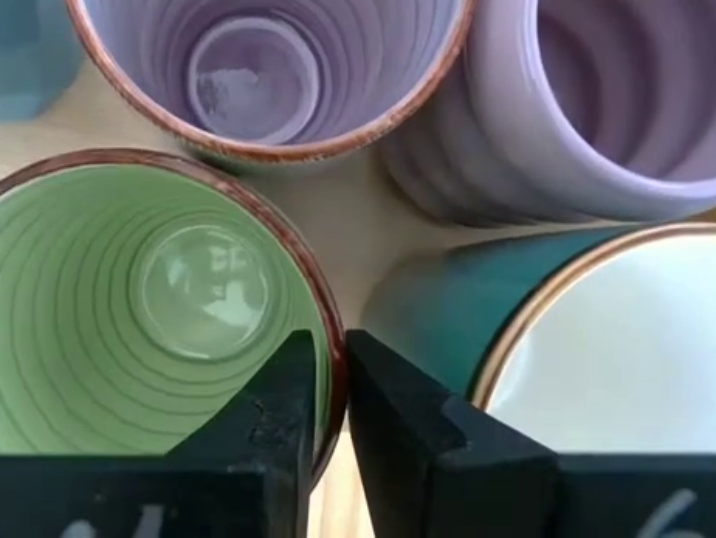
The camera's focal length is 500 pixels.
measured fingertip distance to the green mug at (121, 321) ... 75 millimeters.
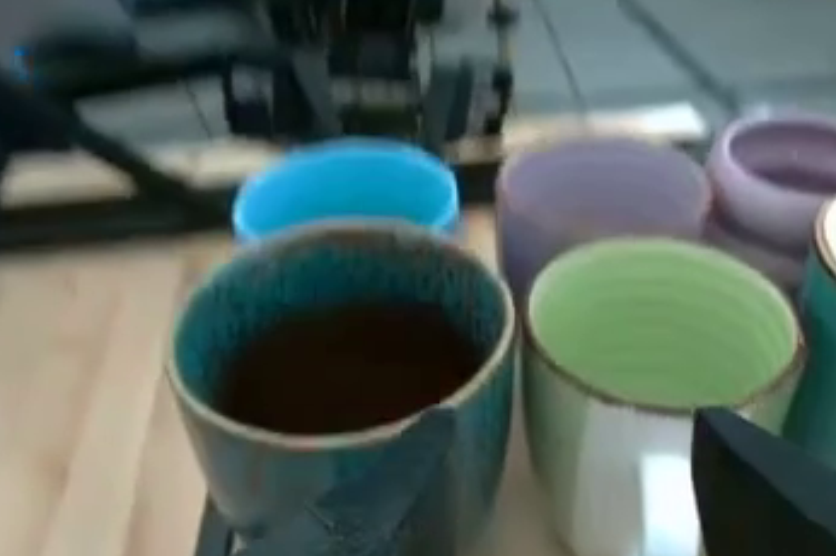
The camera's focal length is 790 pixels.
measured fingertip distance to the dark brown mug ... 193 millimeters.
